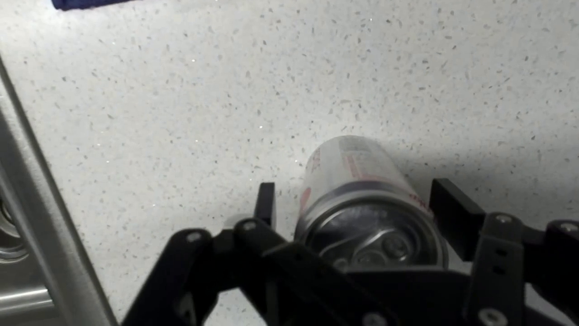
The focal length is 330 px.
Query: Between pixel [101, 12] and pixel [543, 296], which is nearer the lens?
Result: Pixel [543, 296].
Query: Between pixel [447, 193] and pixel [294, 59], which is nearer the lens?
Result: Pixel [447, 193].
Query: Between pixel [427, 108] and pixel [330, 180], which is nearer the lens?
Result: Pixel [330, 180].
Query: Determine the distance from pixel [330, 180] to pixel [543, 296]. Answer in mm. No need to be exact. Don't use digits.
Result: Eighty-seven millimetres.
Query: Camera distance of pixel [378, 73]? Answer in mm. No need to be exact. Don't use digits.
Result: Two hundred one millimetres.
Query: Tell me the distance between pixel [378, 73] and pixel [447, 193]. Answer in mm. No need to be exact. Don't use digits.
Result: Eighty-nine millimetres.
